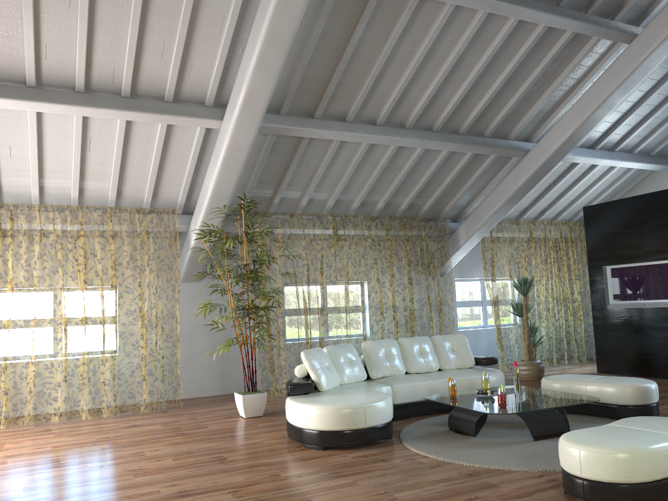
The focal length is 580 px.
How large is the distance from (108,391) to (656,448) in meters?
11.9

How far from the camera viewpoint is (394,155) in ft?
26.0

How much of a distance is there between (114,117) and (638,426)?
5288 millimetres

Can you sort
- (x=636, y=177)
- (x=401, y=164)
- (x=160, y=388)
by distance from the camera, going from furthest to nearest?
(x=160, y=388)
(x=636, y=177)
(x=401, y=164)

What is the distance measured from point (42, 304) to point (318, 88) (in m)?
10.1

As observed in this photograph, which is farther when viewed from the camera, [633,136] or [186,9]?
[633,136]

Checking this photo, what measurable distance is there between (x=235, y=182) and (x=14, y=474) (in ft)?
11.8

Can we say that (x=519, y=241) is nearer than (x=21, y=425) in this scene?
No

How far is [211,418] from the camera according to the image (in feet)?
21.5

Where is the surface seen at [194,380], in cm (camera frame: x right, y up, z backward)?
(-200, -186, -828)

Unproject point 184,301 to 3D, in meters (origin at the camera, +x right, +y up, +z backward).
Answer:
(-2.16, -0.74, -8.34)

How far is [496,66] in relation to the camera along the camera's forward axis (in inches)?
271

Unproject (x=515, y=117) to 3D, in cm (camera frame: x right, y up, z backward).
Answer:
(245, 180, -782)

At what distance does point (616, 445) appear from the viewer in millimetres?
3234

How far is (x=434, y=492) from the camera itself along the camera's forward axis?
3651 millimetres

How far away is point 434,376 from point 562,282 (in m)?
12.0

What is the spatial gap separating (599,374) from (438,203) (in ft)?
11.7

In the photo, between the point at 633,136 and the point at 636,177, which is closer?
the point at 633,136

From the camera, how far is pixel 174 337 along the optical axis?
42.8 feet

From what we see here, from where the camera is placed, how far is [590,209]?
29.8ft

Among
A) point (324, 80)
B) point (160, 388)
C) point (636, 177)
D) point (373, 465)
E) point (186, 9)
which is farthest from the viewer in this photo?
point (160, 388)

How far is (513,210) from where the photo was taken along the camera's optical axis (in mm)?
10072

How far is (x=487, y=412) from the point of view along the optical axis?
15.1 feet
